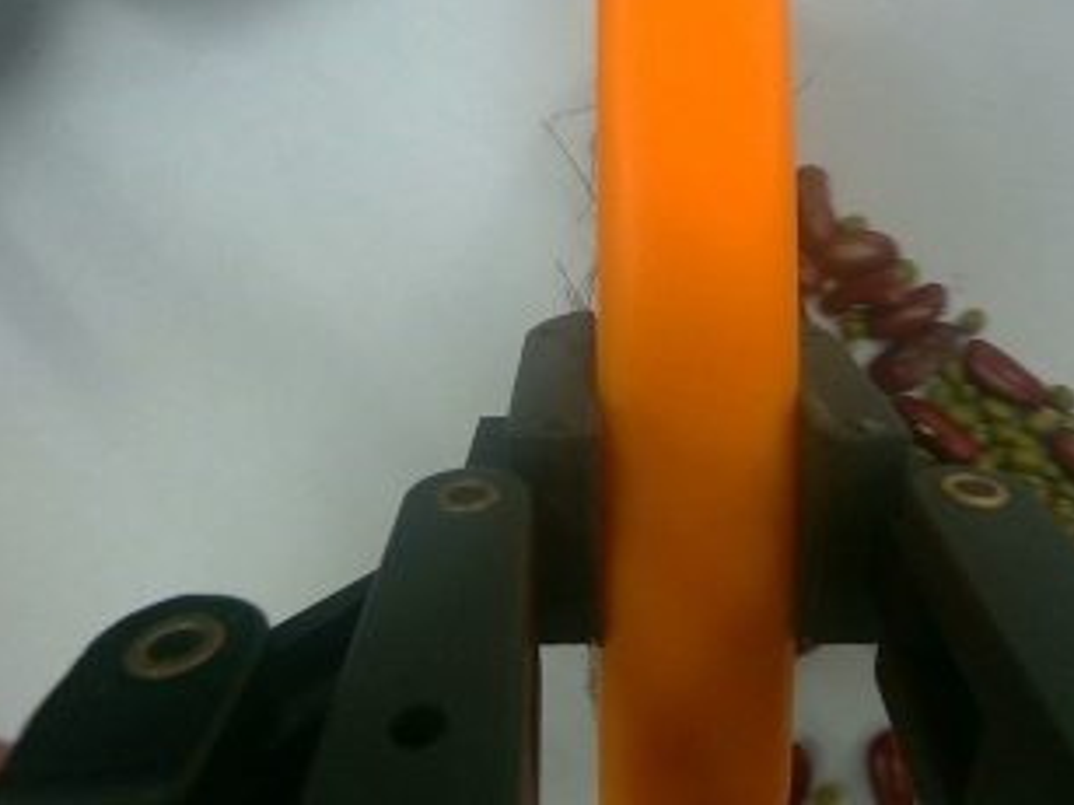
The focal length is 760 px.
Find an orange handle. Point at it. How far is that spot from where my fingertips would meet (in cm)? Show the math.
Where the fingertips would meet: pixel (678, 429), depth ≈ 11.2 cm
Orange handle: pixel (697, 309), depth ≈ 8.3 cm
Forward = object depth − fingertip depth = 8.3 − 11.2 = -2.9 cm
Right of the fingertips ≈ 0.0 cm
Down from the fingertips ≈ -1.5 cm
Straight-line distance = √(forward² + right² + down²) = √((-2.9)² + 0.0² + (-1.5)²) = 3.3 cm
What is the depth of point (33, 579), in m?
0.186
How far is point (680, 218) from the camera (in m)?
0.083
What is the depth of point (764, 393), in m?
0.083
